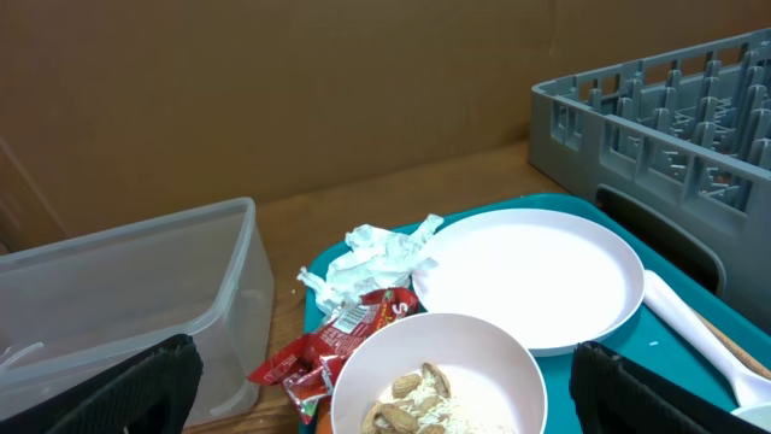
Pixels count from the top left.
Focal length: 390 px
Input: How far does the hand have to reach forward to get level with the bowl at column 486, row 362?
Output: 11.7 cm
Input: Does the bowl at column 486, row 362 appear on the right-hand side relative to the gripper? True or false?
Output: True
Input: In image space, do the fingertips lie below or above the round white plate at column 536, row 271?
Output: Below
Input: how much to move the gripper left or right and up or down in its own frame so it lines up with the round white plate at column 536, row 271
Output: 13.4 cm to the right / 12.5 cm down
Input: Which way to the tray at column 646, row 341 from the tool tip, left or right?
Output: Right
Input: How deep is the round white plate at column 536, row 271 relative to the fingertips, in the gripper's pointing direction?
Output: 22.2 cm
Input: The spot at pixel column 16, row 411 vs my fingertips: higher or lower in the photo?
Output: Lower
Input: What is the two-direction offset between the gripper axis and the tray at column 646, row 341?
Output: 18.1 cm to the right / 12.3 cm down
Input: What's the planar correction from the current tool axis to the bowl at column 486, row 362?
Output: 6.5 cm to the right / 12.5 cm down
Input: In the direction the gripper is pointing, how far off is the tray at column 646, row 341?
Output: 13.4 cm
